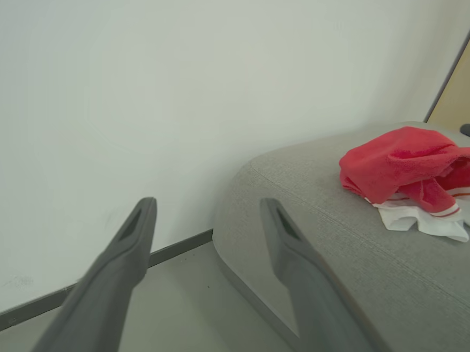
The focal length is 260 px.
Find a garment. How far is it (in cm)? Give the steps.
Position in the image: (436, 184)
Edges: (436, 234), (451, 141)
Size in the image = sqrt((451 - 436)^2 + (234 - 141)^2) = 94 px
Physical size ≈ 12.1 cm
Distance = focal length * physical size / size in the image = 260 * 12.1 / 94 = 33.5 cm
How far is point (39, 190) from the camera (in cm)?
41.3
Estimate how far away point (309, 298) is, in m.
0.068
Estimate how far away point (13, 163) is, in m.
0.372
